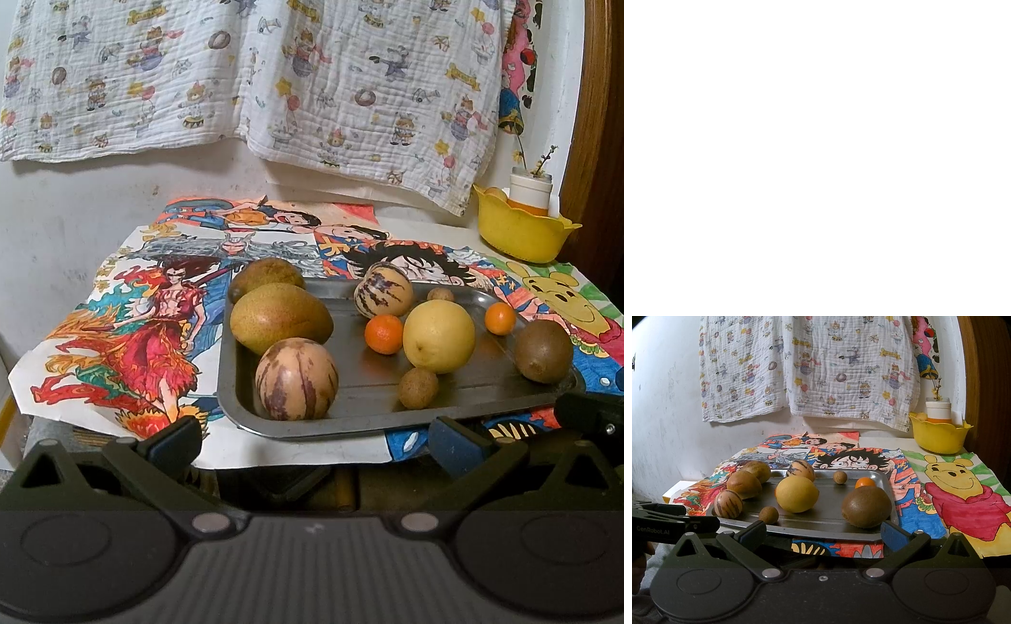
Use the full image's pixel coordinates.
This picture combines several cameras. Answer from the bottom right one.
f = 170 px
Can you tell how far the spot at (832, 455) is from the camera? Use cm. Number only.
48.2
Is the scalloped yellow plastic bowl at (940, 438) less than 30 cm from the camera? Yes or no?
No
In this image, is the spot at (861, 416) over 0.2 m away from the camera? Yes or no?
Yes
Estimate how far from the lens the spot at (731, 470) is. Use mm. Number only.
432
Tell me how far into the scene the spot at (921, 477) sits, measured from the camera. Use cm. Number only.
32.5
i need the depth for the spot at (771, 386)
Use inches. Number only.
22.7
